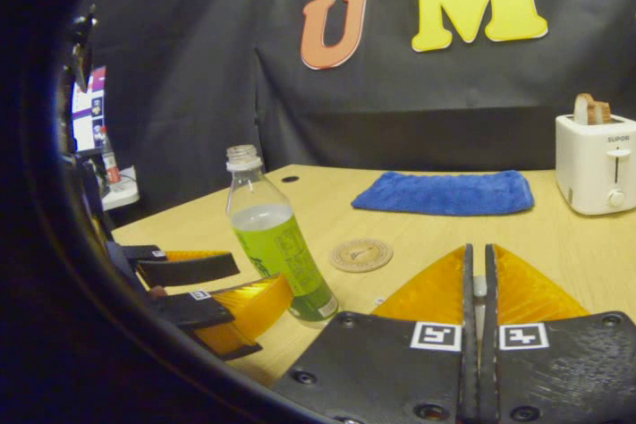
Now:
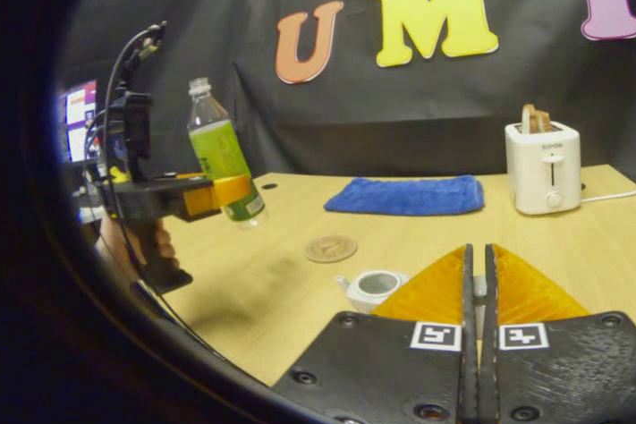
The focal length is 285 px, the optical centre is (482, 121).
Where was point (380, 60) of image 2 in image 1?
[416, 44]
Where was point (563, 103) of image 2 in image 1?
[616, 94]
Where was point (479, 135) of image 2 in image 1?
[525, 127]
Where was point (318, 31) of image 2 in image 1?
[348, 15]
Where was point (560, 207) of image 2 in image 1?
[621, 207]
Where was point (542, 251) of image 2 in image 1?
[609, 257]
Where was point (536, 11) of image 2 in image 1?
out of view
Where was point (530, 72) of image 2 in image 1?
[581, 59]
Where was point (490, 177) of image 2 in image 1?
[537, 173]
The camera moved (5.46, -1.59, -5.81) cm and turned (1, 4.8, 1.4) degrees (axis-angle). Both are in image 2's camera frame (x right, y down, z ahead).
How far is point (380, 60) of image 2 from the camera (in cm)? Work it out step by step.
Same point in image 1: (416, 44)
Lens distortion: too large to triangulate
Estimated depth ≈ 77.1 cm
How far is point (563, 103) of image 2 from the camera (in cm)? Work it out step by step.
Same point in image 1: (616, 94)
Lens distortion: too large to triangulate
Estimated depth ≈ 68.6 cm
